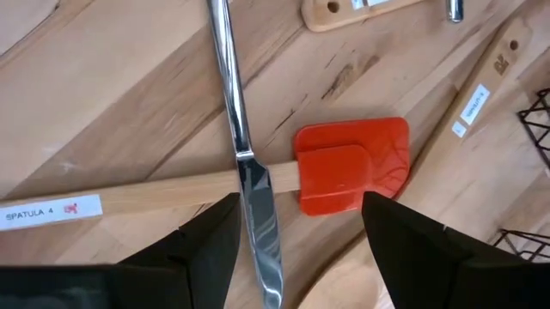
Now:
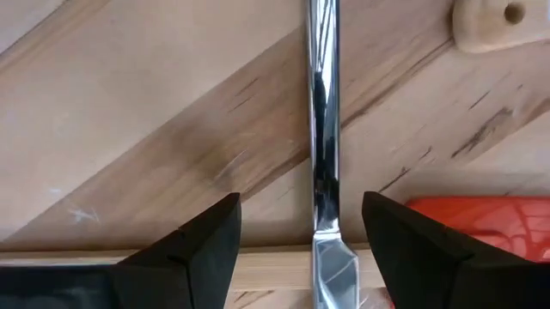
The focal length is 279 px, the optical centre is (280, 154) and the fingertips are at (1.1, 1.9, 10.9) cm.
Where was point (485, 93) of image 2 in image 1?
[333, 57]
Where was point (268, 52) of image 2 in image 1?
[188, 42]
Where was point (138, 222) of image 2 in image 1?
[113, 167]
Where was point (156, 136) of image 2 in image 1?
[120, 102]
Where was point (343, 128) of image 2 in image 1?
[245, 87]
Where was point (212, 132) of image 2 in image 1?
[159, 96]
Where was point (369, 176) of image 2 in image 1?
[269, 117]
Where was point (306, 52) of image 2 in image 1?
[213, 43]
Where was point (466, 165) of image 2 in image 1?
[332, 103]
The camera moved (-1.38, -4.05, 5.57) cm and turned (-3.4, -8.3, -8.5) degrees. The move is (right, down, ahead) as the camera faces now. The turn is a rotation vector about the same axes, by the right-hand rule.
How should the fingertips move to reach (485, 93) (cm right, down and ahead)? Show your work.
Match in image 1: (333, 57)
Lens distortion: small
With the camera's turn undone = (333, 57) rotated by (3.4, 8.3, 8.5) degrees = (394, 46)
Parallax in x = 394 − 485 = -91 px
Pixels from centre = 394 − 280 = 114 px
Depth = (focal length × move right − pixels from centre × move ahead) / parallax = (279 × (-1.38) − 114 × 5.57) / (-91) = (-385.02 − 634.98) / (-91) = -1020 / (-91) = 11.2 cm
Right of the camera ≈ 8.4 cm
Down from the camera ≈ -2.5 cm
Offset = (right, down, depth) − fingertips = (8.4, -2.5, 11.2) − (1.1, 1.9, 10.9) = (7.3, -4.4, 0.3) cm
If I closed now, would that point be between the fingertips? no
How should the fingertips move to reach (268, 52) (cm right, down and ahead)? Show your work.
Match in image 1: (188, 42)
Lens distortion: small
With the camera's turn undone = (188, 42) rotated by (3.4, 8.3, 8.5) degrees = (247, 17)
Parallax in y = 17 − 52 = -35 px
Pixels from centre = 17 − 154 = -137 px
Depth = (focal length × move down − pixels from centre × move ahead) / parallax = (279 × (-4.05) − (-137) × 5.57) / (-35) = (-1129.95 − (-763.09)) / (-35) = -366.86 / (-35) = 10.5 cm
Right of the camera = (x − centre x) × depth / focal length = (268 − 280) × 10.5 / 279 = -0.5 cm
Down from the camera = (y − centre y) × depth / focal length = (52 − 154) × 10.5 / 279 = -3.8 cm
Offset = (right, down, depth) − fingertips = (-0.5, -3.8, 10.5) − (1.1, 1.9, 10.9) = (-1.6, -5.7, -0.4) cm
If I closed now, would that point be between the fingertips? no
